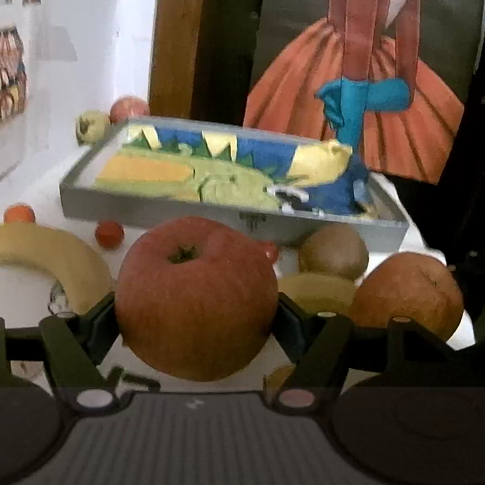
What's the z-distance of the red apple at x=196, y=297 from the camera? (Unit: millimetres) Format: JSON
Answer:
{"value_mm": 108}
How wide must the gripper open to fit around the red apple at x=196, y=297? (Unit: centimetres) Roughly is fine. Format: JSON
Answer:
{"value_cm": 6}
